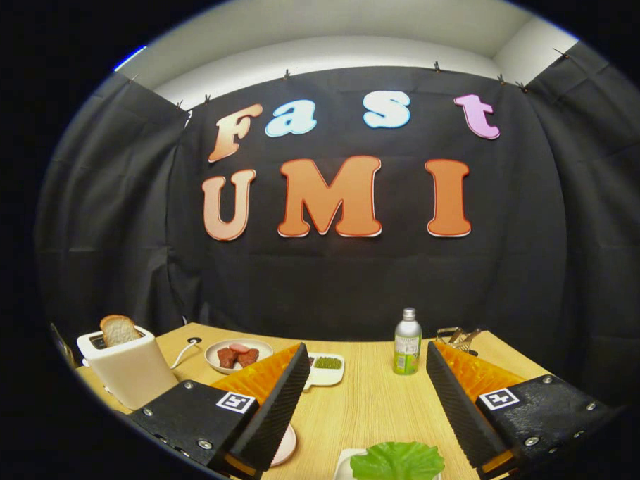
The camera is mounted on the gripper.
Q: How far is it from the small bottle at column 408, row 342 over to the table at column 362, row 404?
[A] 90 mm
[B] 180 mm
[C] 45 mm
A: B
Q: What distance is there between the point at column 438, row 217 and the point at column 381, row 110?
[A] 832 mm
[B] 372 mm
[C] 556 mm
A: C
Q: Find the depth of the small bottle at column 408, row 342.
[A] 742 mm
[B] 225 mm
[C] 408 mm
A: C
